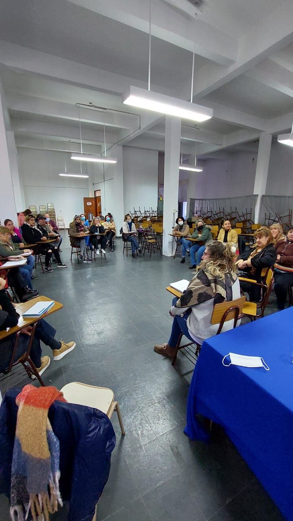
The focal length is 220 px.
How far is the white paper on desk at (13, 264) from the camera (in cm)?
302.8
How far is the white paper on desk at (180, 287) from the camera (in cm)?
216.4
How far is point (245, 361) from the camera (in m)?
1.11
